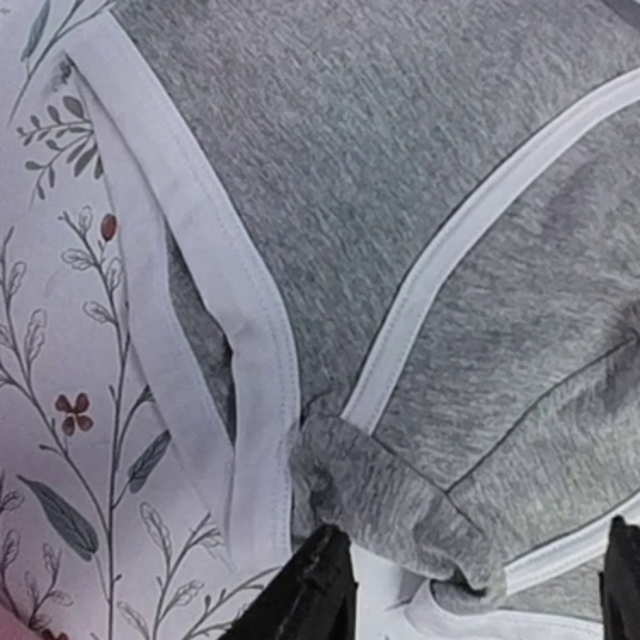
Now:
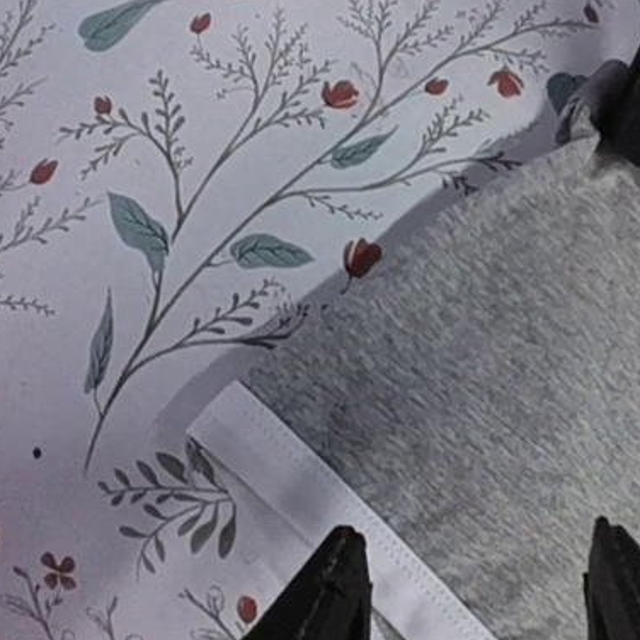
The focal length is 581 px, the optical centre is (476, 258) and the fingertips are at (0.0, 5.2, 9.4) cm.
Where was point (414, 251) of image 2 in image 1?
out of view
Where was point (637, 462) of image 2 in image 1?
[444, 105]
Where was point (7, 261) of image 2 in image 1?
out of view
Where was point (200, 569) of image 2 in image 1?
[78, 191]
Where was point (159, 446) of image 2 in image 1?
[65, 91]
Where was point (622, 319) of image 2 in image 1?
out of view
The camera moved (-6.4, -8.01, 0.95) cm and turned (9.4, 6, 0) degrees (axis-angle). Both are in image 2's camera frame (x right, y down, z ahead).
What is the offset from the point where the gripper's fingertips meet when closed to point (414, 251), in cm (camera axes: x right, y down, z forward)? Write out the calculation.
In image 1: out of view, so can't triangulate
Depth by eye ≈ 16.2 cm
Right of the camera = (x - centre x) * depth / focal length = (414 - 476) * 16.2 / 581 = -1.7 cm
Down from the camera = (y - centre y) * depth / focal length = (251 - 258) * 16.2 / 581 = -0.2 cm
From the fingertips = (right, down, depth) - fingertips = (-1.7, -0.2, 16.2) - (0.0, 5.2, 9.4) = (-1.7, -5.4, 6.8) cm
If I closed now, would that point be between the fingertips? no
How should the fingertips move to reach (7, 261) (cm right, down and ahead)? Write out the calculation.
In image 1: out of view, so can't triangulate
Depth by eye ≈ 13.2 cm
Right of the camera ≈ -13.8 cm
Down from the camera ≈ 0.1 cm
From the fingertips = (right, down, depth) - fingertips = (-13.8, 0.1, 13.2) - (0.0, 5.2, 9.4) = (-13.8, -5.1, 3.8) cm
If I closed now, would that point be between the fingertips? no
